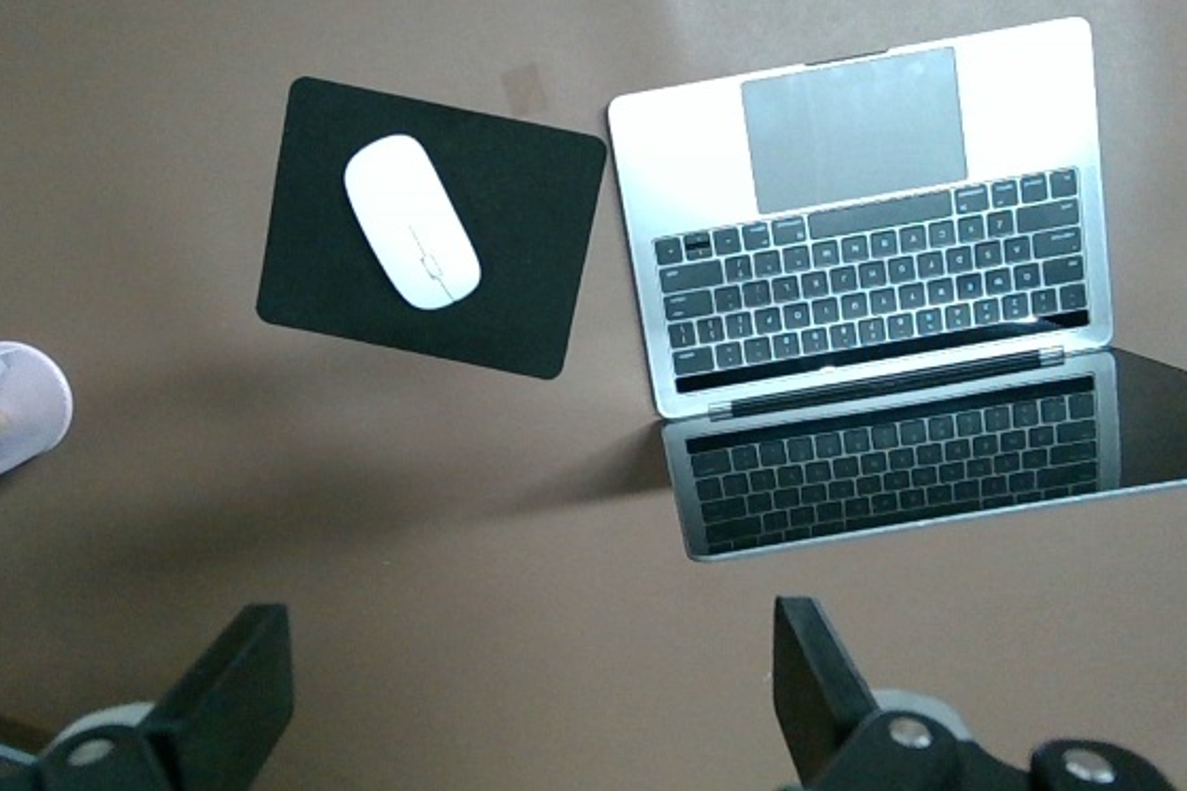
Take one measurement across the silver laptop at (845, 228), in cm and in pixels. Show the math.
Actual span ≈ 29.9 cm
Edge pixels: (634, 264), (1100, 186)
Apparent span = √((1100 − 634)² + (264 − 186)²) = 472 px
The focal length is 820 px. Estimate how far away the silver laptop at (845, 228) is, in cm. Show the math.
Distance = focal length × actual span ÷ apparent span = 820 × 29.9 ÷ 472 = 51.9 cm
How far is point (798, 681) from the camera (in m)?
0.130
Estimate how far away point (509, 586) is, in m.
0.569
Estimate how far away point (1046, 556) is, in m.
0.560
